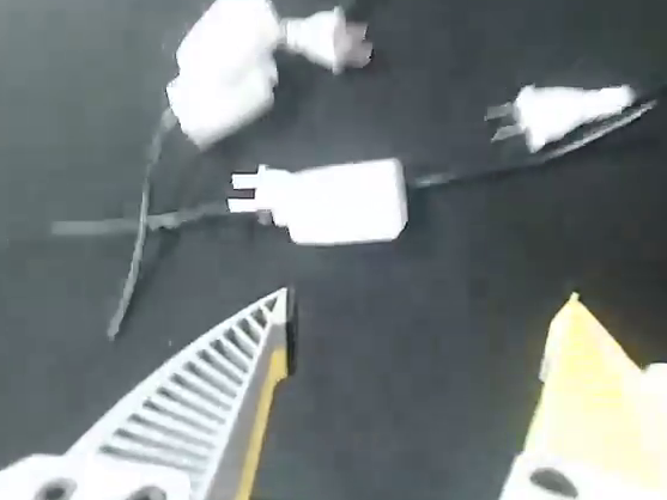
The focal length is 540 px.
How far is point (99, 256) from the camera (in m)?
0.267
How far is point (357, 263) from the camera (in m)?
0.228
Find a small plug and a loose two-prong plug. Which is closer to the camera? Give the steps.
Small plug: pixel (325, 41), depth: about 25.8 cm
Loose two-prong plug: pixel (568, 110), depth: about 22.1 cm
Compare the depths: 22.1 < 25.8
Closer to the camera: loose two-prong plug
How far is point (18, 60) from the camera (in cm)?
33.3
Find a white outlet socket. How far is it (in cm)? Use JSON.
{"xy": [224, 65], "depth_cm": 25.5}
